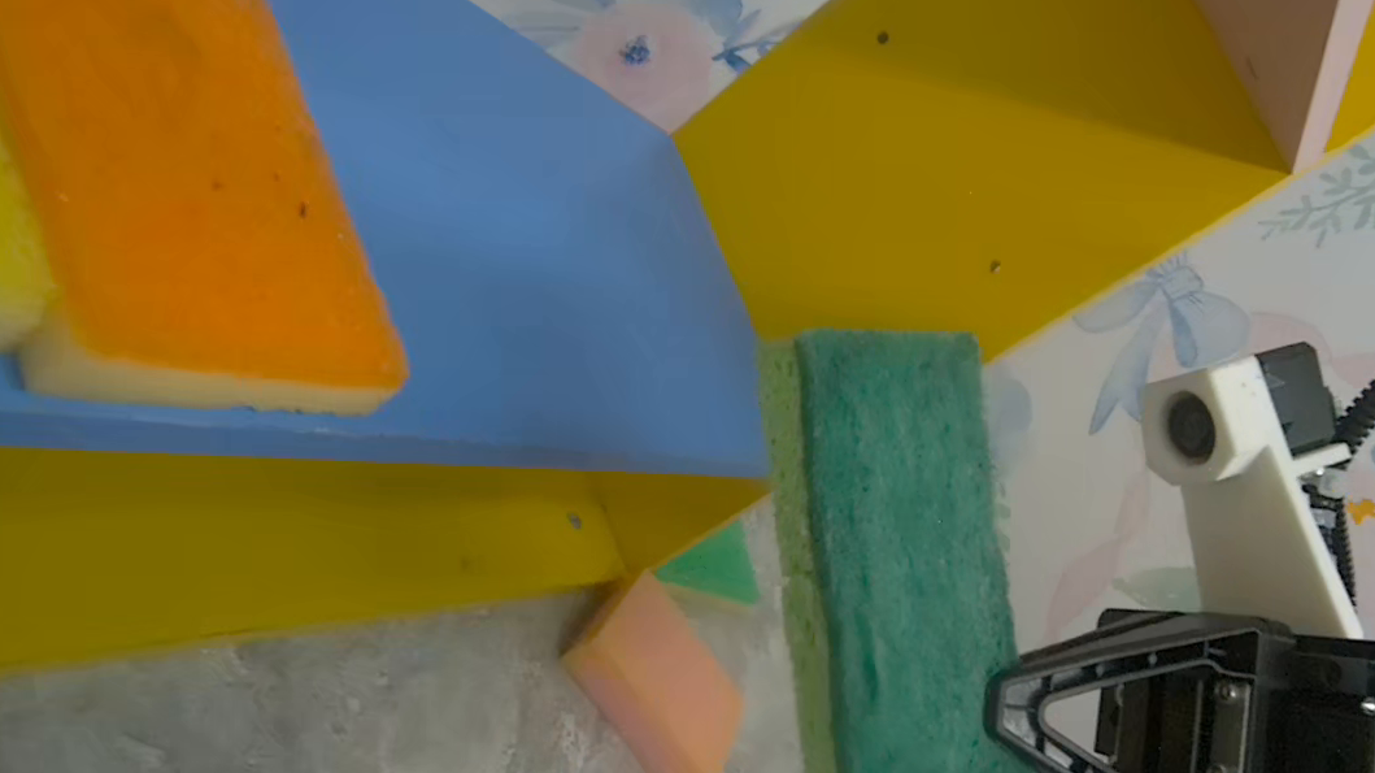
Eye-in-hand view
the peach sponge length:
10.9 cm
the peach sponge grasp width:
7.2 cm
the peach sponge camera range:
46.3 cm
